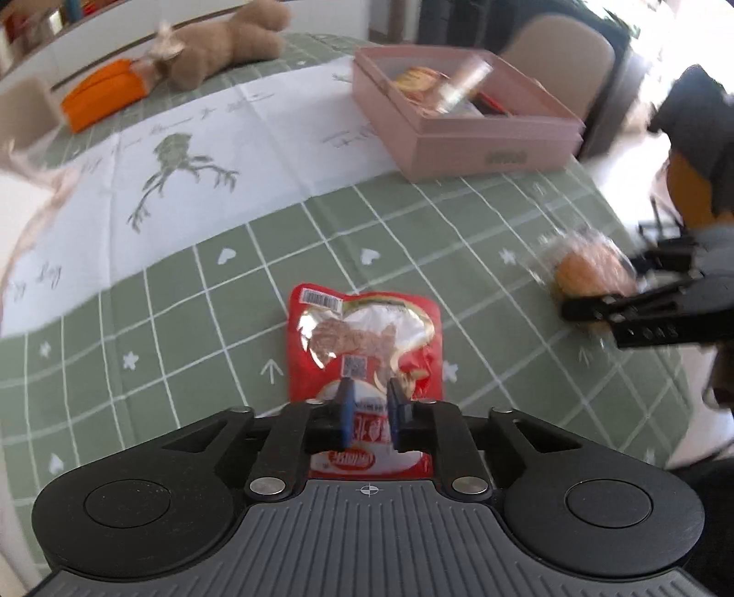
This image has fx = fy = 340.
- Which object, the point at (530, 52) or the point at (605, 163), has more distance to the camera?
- The point at (605, 163)
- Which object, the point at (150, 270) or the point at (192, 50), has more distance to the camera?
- The point at (192, 50)
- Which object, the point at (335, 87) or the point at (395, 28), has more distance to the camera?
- The point at (395, 28)
